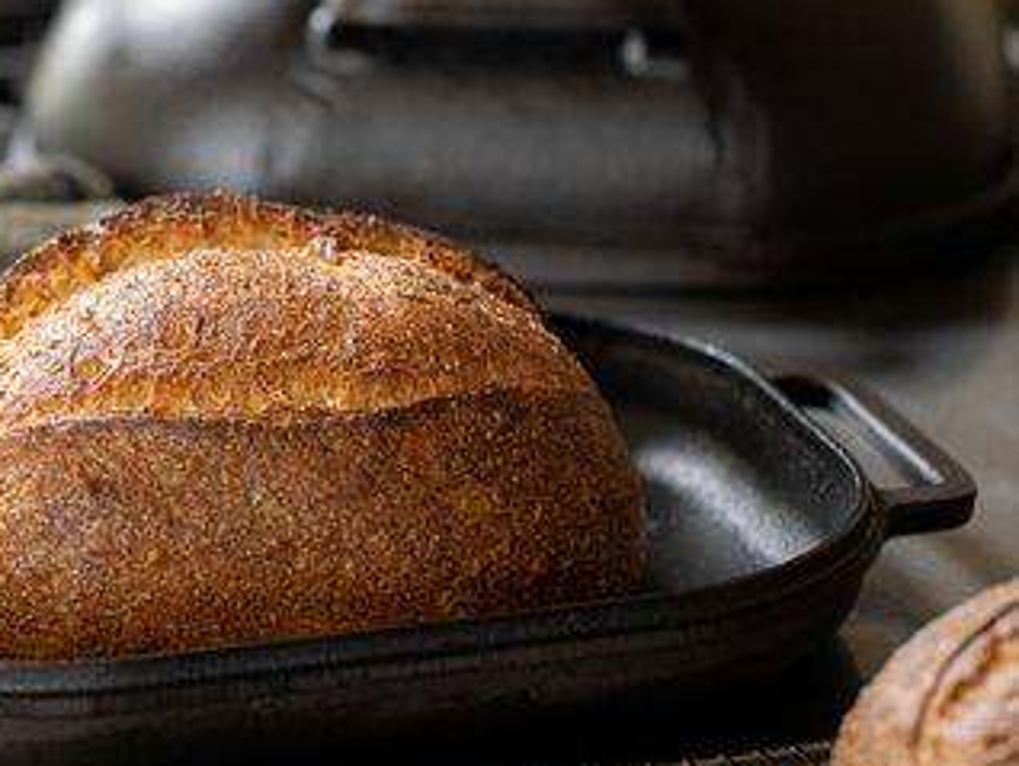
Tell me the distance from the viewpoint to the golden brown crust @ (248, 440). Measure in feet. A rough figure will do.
6 ft

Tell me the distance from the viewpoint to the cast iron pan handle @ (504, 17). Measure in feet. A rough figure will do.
7 ft

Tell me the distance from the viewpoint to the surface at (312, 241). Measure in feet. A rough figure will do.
6 ft

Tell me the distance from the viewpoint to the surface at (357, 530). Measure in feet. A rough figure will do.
6 ft

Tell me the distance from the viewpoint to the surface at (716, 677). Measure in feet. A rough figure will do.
6 ft

